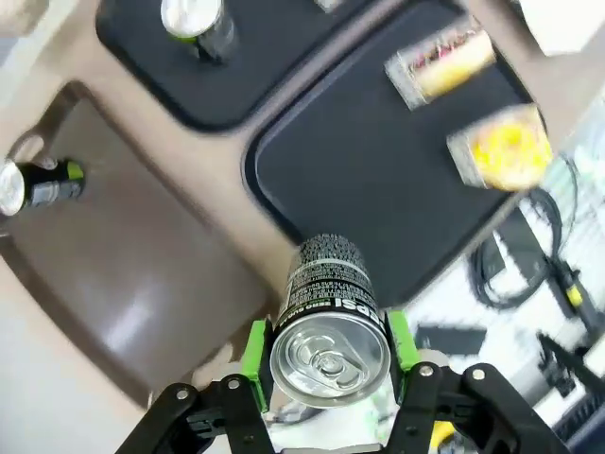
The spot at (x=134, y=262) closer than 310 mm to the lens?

no

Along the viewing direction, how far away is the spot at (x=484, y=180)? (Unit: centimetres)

roughly 32.7 cm

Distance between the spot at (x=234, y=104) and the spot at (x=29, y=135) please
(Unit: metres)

roughly 0.278 m

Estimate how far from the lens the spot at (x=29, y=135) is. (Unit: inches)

roughly 12.4 in

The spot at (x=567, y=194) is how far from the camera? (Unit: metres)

roughly 0.553 m

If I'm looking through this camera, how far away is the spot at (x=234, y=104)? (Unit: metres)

roughly 0.349 m

